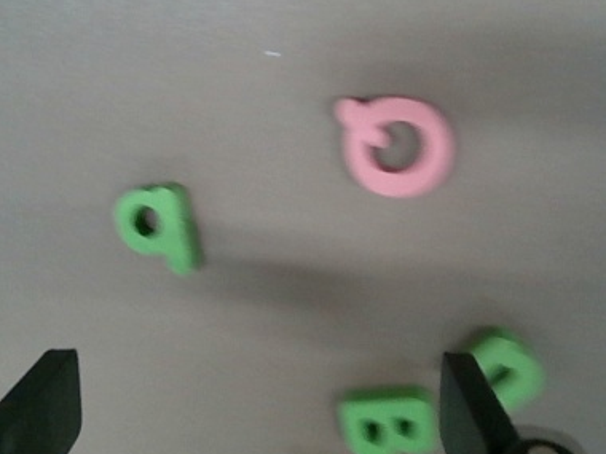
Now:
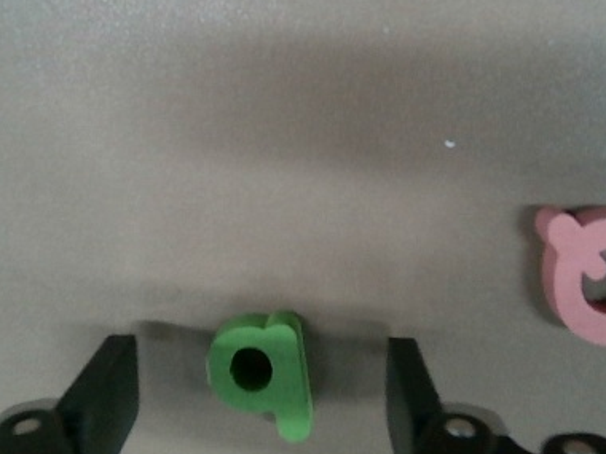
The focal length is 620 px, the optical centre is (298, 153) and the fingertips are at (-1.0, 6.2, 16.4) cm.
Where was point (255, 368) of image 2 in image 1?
[149, 220]
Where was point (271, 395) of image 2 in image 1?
[163, 240]
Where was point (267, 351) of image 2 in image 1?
[157, 208]
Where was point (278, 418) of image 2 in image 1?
[169, 257]
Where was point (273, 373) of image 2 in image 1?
[163, 224]
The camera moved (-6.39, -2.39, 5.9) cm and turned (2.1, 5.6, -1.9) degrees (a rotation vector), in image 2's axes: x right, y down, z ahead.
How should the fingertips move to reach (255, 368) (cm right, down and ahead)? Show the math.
Same point in image 1: (149, 220)
Lens distortion: small
With the camera's turn undone = (149, 220) rotated by (-2.1, -5.6, 1.9) degrees = (80, 239)
Shift in x = 80 − 255 = -175 px
Pixels from centre = 80 − 298 = -218 px
Depth = (focal length × move right − pixels from centre × move ahead) ÷ shift = (620 × (-6.39) − (-218) × 5.9) ÷ (-175) = (-3961.8 − (-1286.2)) ÷ (-175) = -2675.6 ÷ (-175) = 15.3 cm
Right of the camera = (x − centre x) × depth ÷ focal length = (255 − 298) × 15.3 ÷ 620 = -1.1 cm
Down from the camera = (y − centre y) × depth ÷ focal length = (368 − 153) × 15.3 ÷ 620 = 5.3 cm
Offset = (right, down, depth) − fingertips = (-1.1, 5.3, 15.3) − (-1.0, 6.2, 16.4) = (-0.1, -0.9, -1.1) cm
Is that point where the fingertips would close? yes
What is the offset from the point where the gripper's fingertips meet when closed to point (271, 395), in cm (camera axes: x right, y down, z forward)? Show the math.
Same point in image 1: (163, 240)
Lens distortion: small
With the camera's turn undone = (163, 240) rotated by (-2.1, -5.6, 1.9) degrees = (94, 260)
Shift in x = 94 − 271 = -177 px
Pixels from centre = 94 − 298 = -204 px
Depth = (focal length × move right − pixels from centre × move ahead) ÷ shift = (620 × (-6.39) − (-204) × 5.9) ÷ (-177) = (-3961.8 − (-1203.6)) ÷ (-177) = -2758.2 ÷ (-177) = 15.6 cm
Right of the camera = (x − centre x) × depth ÷ focal length = (271 − 298) × 15.6 ÷ 620 = -0.7 cm
Down from the camera = (y − centre y) × depth ÷ focal length = (395 − 153) × 15.6 ÷ 620 = 6.1 cm
Offset = (right, down, depth) − fingertips = (-0.7, 6.1, 15.6) − (-1.0, 6.2, 16.4) = (0.3, -0.1, -0.8) cm
Is that point where the fingertips would close? yes
